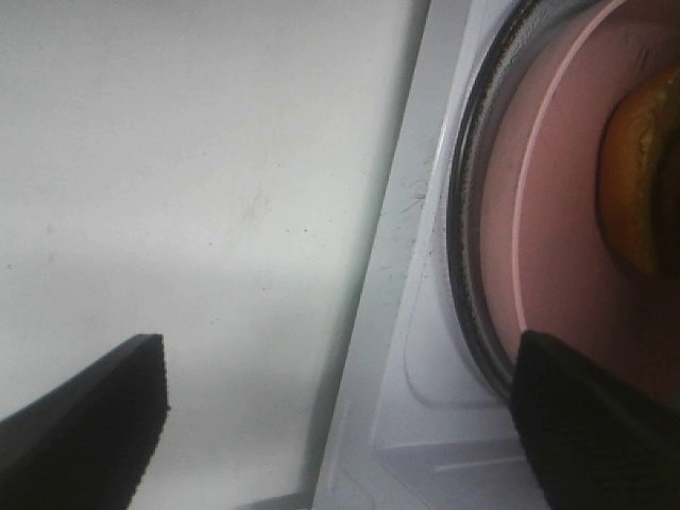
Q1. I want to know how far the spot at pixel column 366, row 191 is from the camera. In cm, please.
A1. 26.6 cm

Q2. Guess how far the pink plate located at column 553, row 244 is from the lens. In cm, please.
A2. 25.7 cm

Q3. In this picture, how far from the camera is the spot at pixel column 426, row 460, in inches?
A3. 8.9 in

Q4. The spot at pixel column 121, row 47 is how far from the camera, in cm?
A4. 20.0 cm

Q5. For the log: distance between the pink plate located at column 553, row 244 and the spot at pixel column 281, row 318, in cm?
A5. 13.5 cm

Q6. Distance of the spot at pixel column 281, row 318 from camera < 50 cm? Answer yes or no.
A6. yes

